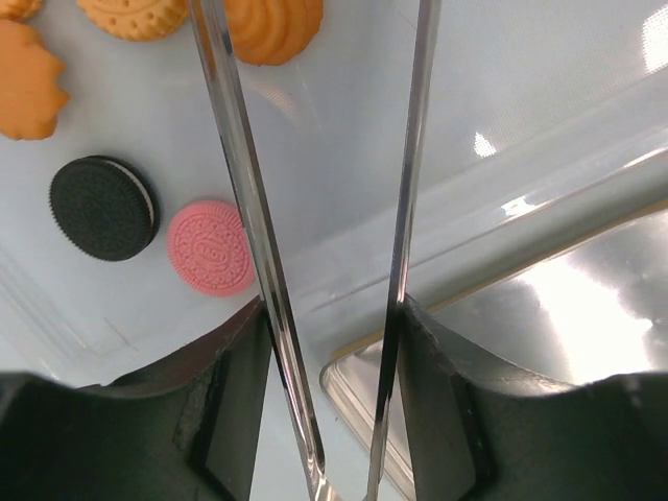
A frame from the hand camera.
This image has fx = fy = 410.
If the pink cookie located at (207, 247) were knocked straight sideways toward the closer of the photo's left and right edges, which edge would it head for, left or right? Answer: Left.
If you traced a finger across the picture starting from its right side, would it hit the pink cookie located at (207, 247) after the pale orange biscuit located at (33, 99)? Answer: No.
